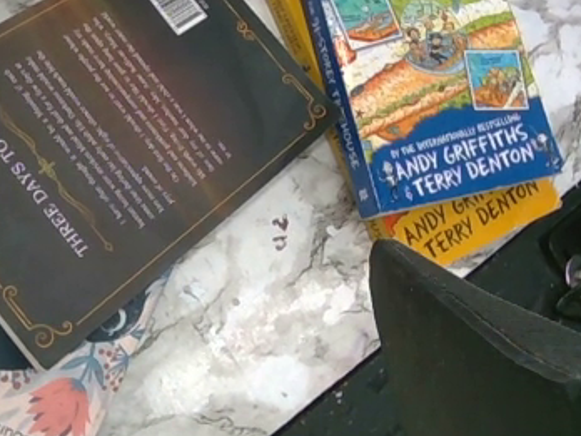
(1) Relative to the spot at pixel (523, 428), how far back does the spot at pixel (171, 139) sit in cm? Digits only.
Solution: 24.5
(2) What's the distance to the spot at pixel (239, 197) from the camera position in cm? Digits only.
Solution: 34.3
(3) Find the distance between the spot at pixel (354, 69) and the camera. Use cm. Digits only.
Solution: 37.5
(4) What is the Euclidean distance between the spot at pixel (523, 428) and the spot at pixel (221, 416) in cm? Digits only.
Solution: 28.8
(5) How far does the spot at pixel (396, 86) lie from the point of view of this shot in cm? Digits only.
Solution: 38.5
